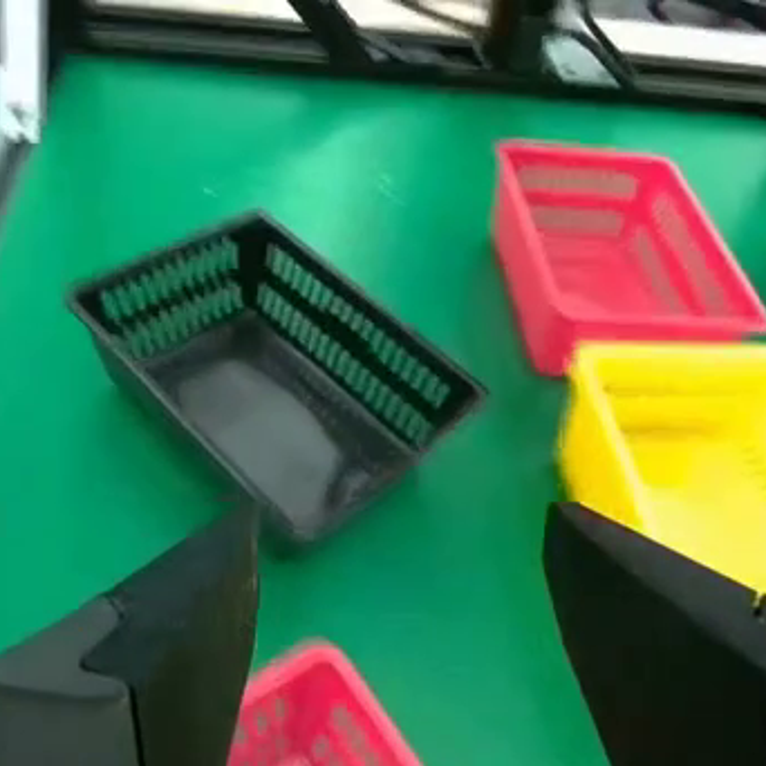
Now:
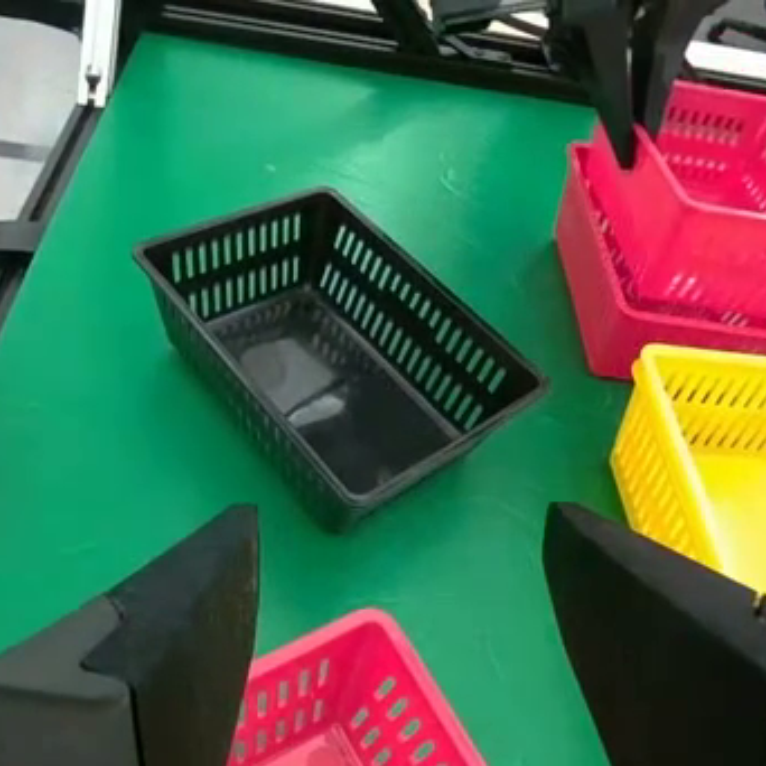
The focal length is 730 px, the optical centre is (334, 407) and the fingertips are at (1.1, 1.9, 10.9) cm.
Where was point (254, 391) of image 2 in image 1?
[194, 430]
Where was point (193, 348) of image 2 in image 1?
[134, 387]
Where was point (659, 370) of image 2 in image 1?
[596, 371]
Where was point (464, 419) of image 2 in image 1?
[414, 436]
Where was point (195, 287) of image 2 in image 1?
[132, 324]
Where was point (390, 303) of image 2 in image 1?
[332, 324]
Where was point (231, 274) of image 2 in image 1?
[167, 307]
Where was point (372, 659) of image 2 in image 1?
[326, 695]
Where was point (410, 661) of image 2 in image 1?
[361, 695]
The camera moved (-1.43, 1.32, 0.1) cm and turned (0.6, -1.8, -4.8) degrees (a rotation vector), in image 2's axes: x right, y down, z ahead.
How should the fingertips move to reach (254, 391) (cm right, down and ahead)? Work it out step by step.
Match in image 1: (194, 430)
Lens distortion: small
Corrected for the turn = (194, 430) rotated by (-0.6, 1.8, 4.8) degrees = (216, 427)
Shift in x = 216 - 254 = -38 px
Pixels from centre = 216 - 334 = -118 px
Depth = (focal length * move right - pixels from centre * move ahead) / shift = (730 * (-1.43) - (-118) * 0.1) / (-38) = (-1043.9 - (-11.8)) / (-38) = -1032.1 / (-38) = 27.2 cm
Right of the camera = (x - centre x) * depth / focal length = (254 - 334) * 27.2 / 730 = -3.0 cm
Down from the camera = (y - centre y) * depth / focal length = (391 - 407) * 27.2 / 730 = -0.6 cm
Offset = (right, down, depth) - fingertips = (-3.0, -0.6, 27.2) - (1.1, 1.9, 10.9) = (-4.1, -2.5, 16.3) cm
If I closed now, would that point be between the fingertips? no
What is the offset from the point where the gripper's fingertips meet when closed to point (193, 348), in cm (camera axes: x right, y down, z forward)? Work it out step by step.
Match in image 1: (134, 387)
Lens distortion: small
Corrected for the turn = (134, 387) rotated by (-0.6, 1.8, 4.8) degrees = (161, 379)
Shift in x = 161 - 193 = -32 px
Pixels from centre = 161 - 334 = -173 px
Depth = (focal length * move right - pixels from centre * move ahead) / shift = (730 * (-1.43) - (-173) * 0.1) / (-32) = (-1043.9 - (-17.3)) / (-32) = -1026.6 / (-32) = 32.1 cm
Right of the camera = (x - centre x) * depth / focal length = (193 - 334) * 32.1 / 730 = -6.2 cm
Down from the camera = (y - centre y) * depth / focal length = (348 - 407) * 32.1 / 730 = -2.6 cm
Offset = (right, down, depth) - fingertips = (-6.2, -2.6, 32.1) - (1.1, 1.9, 10.9) = (-7.3, -4.5, 21.2) cm
If I closed now, would that point be between the fingertips? no
